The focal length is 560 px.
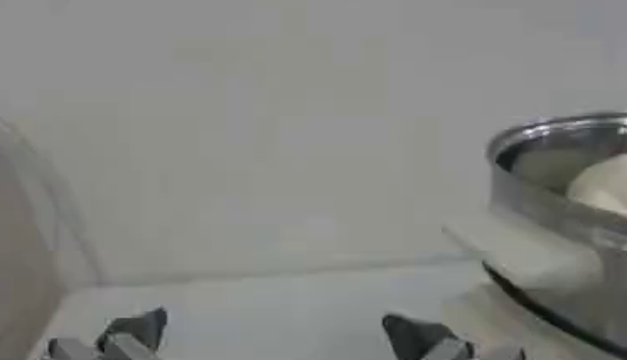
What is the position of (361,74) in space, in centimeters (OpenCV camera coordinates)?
(5.1, -11.6, 62.5)

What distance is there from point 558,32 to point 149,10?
44.5 cm

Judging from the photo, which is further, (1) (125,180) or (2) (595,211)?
(1) (125,180)

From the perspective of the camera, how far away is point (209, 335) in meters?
0.55

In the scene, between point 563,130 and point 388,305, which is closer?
point 563,130

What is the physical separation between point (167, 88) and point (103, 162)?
0.378 feet

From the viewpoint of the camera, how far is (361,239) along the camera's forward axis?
67.2 cm

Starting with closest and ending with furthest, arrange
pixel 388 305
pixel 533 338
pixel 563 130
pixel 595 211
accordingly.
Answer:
pixel 595 211 → pixel 533 338 → pixel 563 130 → pixel 388 305

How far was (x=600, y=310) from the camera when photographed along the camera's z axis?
29.2 centimetres

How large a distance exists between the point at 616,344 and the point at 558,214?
0.07m

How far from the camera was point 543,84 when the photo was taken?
2.133ft

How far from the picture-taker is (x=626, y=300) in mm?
282

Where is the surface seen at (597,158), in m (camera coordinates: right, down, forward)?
(0.224, -0.017, 0.469)

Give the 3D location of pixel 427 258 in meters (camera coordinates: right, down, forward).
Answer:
(0.134, 0.094, 0.684)

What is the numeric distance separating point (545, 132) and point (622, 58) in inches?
10.56

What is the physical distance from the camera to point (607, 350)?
0.963 ft

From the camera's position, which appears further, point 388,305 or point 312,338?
point 388,305

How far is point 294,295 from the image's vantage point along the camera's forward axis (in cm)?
62.1

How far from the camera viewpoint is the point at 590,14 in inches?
25.04

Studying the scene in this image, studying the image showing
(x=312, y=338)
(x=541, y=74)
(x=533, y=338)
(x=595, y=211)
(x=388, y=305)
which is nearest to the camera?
(x=595, y=211)

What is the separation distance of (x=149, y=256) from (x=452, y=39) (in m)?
0.43

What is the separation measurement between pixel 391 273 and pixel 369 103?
199 millimetres

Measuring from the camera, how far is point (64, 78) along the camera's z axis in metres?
0.60
